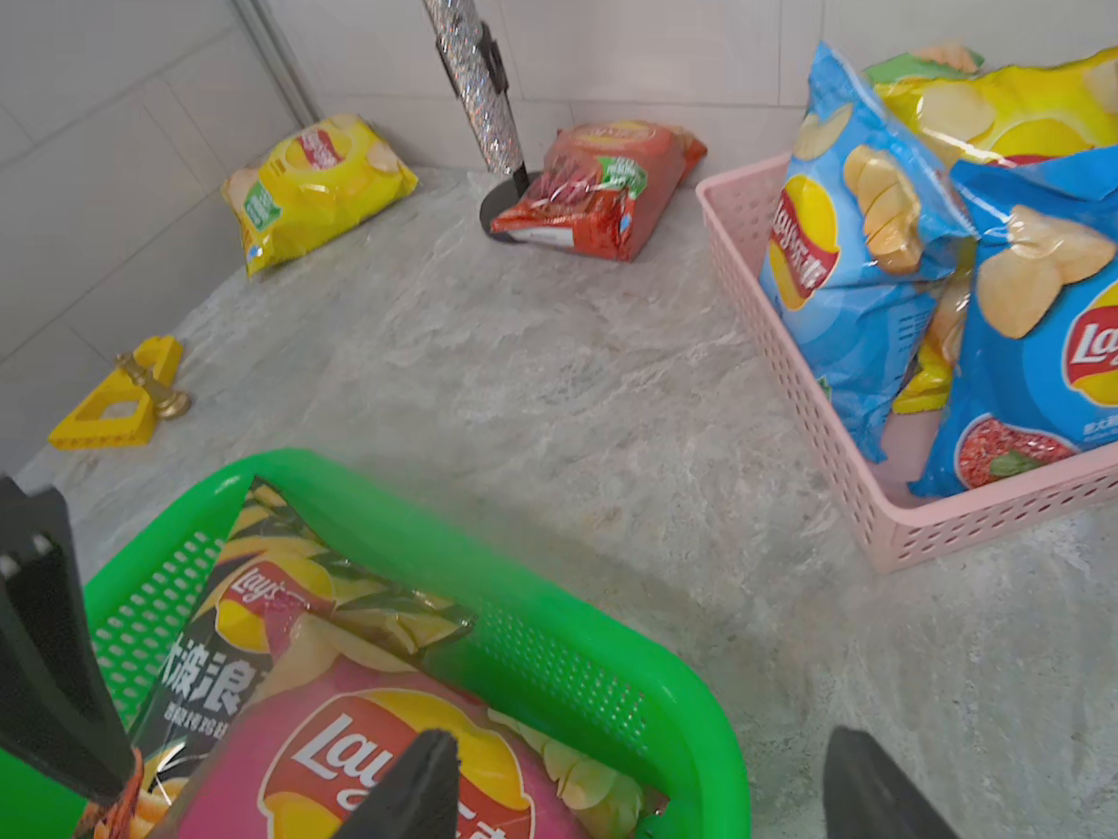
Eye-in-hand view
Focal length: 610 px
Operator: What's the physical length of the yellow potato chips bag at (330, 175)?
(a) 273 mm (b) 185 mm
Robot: (b)
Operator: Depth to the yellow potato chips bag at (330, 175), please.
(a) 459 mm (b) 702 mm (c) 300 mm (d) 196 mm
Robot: (b)
